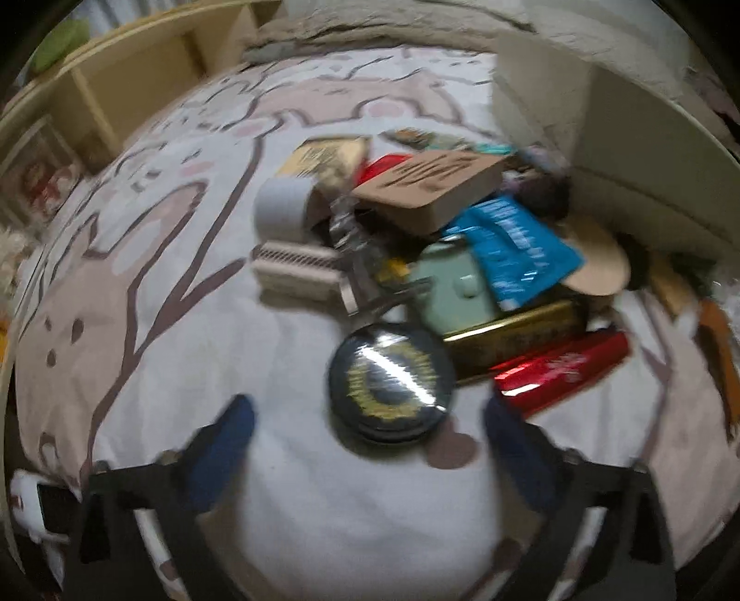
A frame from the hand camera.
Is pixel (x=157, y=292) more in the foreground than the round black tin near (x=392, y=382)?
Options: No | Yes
No
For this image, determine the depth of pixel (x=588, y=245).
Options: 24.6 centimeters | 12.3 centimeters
12.3 centimeters
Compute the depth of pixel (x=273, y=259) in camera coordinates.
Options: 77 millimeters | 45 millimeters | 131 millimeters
131 millimeters
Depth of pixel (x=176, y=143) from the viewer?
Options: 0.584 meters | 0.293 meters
0.293 meters
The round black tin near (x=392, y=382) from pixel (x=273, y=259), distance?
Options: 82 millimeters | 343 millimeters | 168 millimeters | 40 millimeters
82 millimeters
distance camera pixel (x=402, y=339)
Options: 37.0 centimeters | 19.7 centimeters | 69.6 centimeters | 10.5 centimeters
10.5 centimeters
